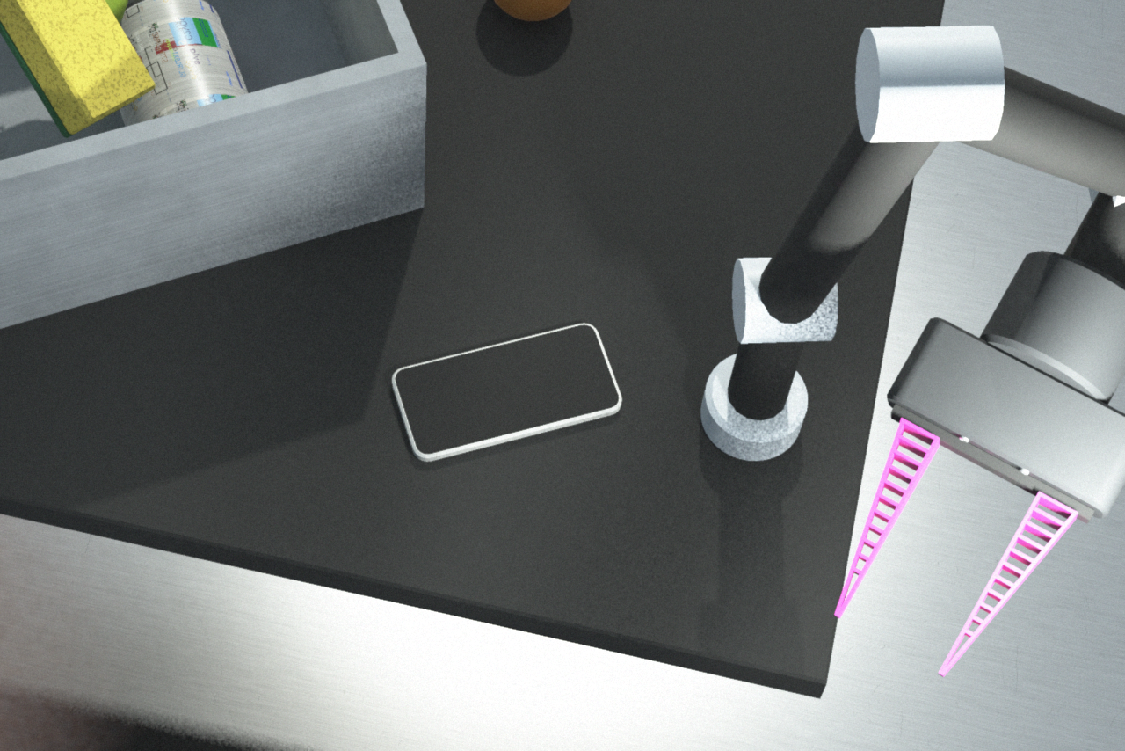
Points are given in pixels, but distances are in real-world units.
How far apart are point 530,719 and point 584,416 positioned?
2.448 ft

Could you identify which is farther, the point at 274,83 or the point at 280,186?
the point at 274,83

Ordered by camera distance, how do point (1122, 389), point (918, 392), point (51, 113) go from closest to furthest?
point (918, 392), point (51, 113), point (1122, 389)

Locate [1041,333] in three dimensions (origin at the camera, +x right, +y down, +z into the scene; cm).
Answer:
(23.9, -2.1, 118.6)

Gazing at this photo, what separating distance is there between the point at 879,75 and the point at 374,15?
0.575 meters

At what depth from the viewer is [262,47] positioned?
171.4 cm

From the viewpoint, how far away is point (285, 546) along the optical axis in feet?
5.031

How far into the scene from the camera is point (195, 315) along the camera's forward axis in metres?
1.610

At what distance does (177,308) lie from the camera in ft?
5.288

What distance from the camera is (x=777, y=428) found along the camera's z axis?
1.556 m

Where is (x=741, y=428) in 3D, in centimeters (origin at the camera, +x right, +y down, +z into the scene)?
(11.7, 3.5, 155.5)

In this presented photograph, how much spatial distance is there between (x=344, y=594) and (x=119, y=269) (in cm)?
78.4

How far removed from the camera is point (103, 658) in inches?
89.26

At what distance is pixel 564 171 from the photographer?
1.683m

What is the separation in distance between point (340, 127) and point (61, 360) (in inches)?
9.73

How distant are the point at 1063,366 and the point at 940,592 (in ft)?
3.932

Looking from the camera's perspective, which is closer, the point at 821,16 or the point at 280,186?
the point at 280,186

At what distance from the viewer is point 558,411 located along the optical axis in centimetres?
158.3

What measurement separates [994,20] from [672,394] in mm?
1237

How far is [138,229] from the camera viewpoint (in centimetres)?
155.5

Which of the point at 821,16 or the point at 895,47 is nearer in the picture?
the point at 895,47

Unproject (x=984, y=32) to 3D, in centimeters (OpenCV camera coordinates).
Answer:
(19.0, -15.4, 106.8)

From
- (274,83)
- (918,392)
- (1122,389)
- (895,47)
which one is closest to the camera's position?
(895,47)
